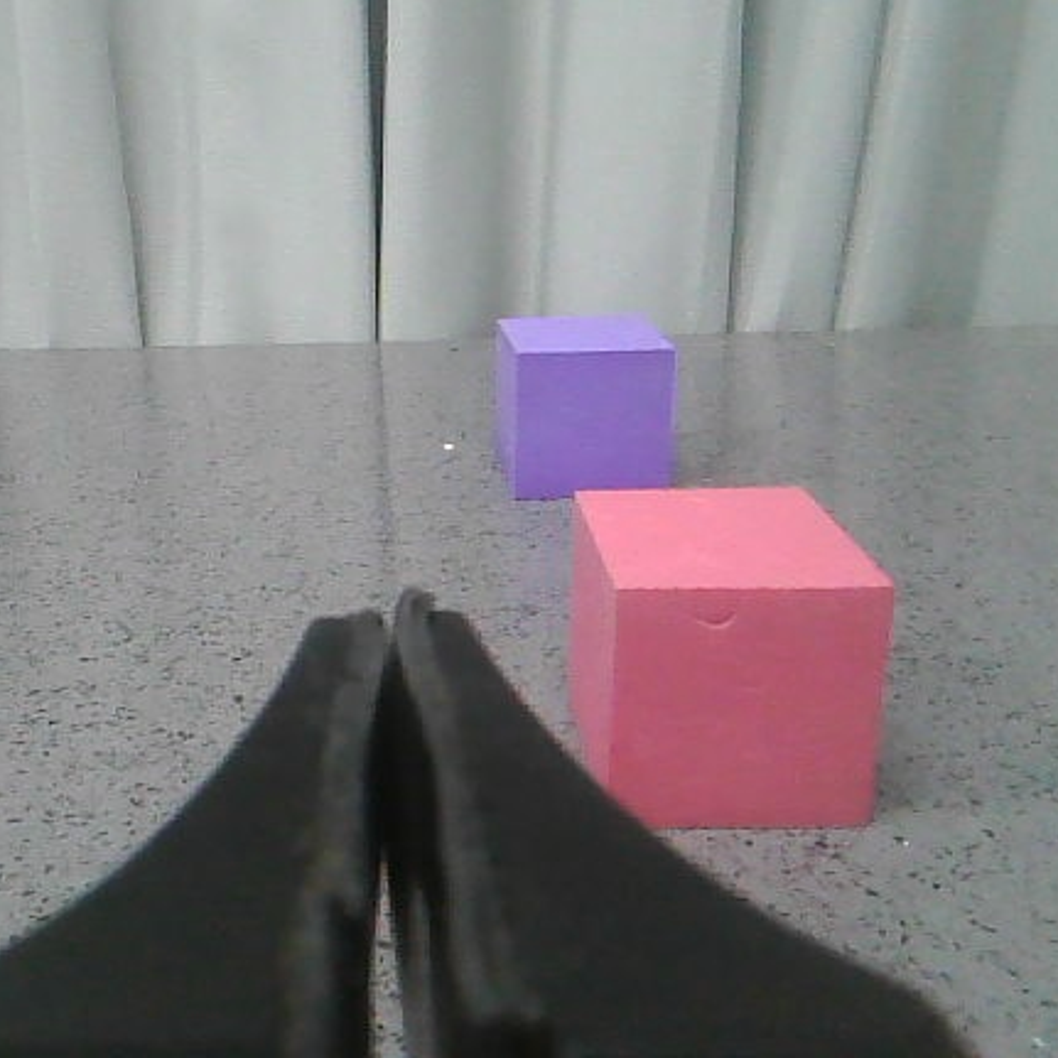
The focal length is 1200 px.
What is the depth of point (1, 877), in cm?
26.4
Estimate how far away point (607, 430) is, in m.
0.464
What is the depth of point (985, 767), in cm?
29.5
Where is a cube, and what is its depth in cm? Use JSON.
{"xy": [730, 629], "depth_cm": 26.0}
